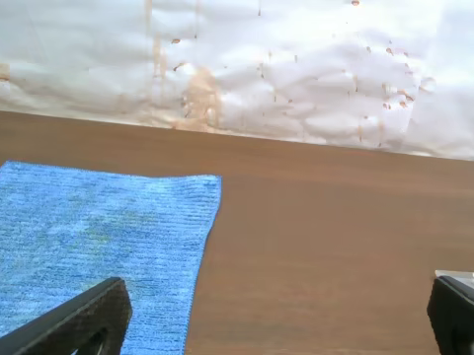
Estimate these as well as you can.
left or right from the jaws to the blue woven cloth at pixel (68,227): left
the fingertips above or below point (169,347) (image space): above
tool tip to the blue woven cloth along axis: 0.203m
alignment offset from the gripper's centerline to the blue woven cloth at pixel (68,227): left 0.237m and down 0.130m
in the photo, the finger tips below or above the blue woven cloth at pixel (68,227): below
